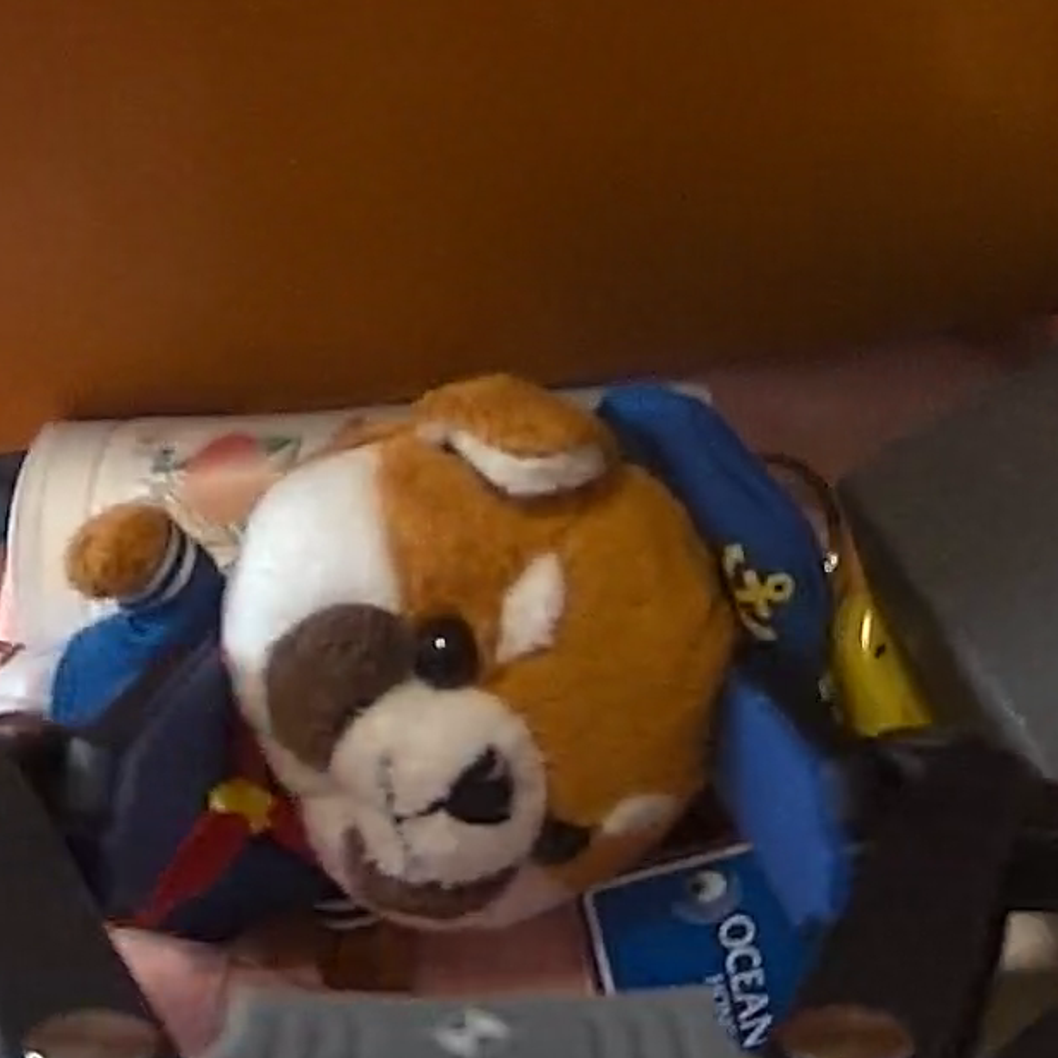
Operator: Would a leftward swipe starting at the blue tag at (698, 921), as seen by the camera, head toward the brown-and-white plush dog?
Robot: yes
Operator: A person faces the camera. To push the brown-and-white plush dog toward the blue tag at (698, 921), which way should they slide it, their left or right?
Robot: left
